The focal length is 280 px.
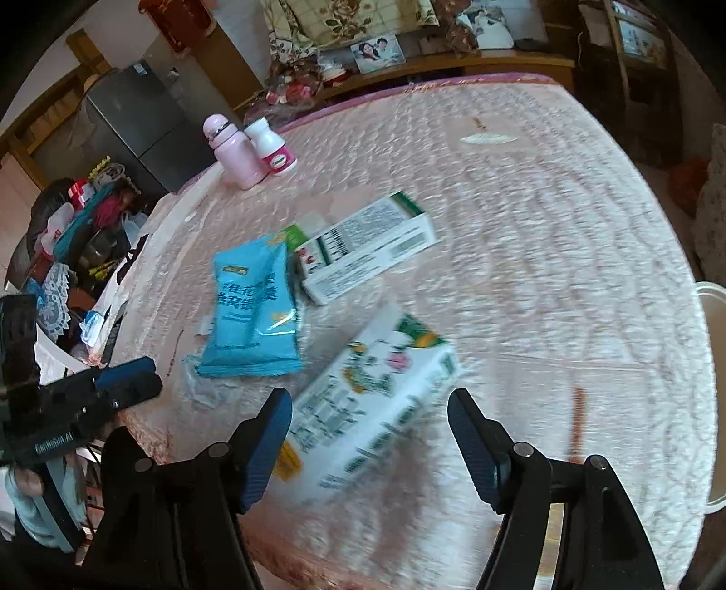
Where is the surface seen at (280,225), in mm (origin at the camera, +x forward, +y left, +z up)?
(317, 104, 119)

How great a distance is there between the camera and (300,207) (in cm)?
32.0

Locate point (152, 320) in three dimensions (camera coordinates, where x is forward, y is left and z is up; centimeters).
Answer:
(36.1, 34.8, 0.3)

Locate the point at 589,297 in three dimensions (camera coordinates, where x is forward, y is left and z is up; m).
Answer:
(0.136, -0.143, 0.016)

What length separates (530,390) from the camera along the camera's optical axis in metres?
0.129

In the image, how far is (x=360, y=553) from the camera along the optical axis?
116 millimetres

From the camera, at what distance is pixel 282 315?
0.606 ft

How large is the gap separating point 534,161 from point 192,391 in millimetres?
418

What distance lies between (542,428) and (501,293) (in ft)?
0.287

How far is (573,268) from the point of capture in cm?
15.0

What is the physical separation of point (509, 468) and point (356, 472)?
0.272 ft

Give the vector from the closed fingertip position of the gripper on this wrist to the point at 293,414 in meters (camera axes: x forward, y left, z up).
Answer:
(0.002, 0.037, -0.009)

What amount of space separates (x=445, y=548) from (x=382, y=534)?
3.5cm

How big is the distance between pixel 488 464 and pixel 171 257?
24.25 inches

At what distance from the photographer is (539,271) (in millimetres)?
160

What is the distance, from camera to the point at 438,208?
226mm

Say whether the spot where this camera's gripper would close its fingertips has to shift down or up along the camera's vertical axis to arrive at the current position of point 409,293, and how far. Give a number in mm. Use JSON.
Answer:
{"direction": "up", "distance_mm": 56}

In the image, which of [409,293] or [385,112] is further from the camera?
[385,112]

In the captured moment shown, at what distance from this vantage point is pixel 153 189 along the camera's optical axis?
4.038 feet

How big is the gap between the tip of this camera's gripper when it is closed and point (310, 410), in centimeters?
2.8

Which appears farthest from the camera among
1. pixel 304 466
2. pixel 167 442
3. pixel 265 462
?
pixel 167 442

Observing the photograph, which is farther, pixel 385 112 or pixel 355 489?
pixel 385 112

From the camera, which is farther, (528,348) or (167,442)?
(167,442)

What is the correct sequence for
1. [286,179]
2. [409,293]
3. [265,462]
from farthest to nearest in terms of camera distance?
[286,179], [409,293], [265,462]

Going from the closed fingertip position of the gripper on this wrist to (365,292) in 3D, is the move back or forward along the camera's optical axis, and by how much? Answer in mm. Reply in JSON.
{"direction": "forward", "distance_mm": 79}

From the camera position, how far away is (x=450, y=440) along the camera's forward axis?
13.4cm

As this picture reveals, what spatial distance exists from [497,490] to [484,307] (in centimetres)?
12.2
